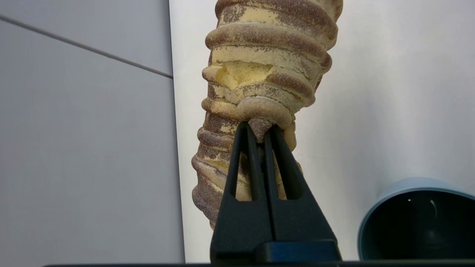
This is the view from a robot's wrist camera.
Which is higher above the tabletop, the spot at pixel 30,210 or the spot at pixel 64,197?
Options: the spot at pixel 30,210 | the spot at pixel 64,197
the spot at pixel 30,210
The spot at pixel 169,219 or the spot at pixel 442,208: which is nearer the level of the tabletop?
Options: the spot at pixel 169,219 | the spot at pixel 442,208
the spot at pixel 442,208
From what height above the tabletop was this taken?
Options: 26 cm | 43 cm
26 cm
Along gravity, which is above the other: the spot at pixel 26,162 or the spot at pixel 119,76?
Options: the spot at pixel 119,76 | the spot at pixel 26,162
the spot at pixel 26,162
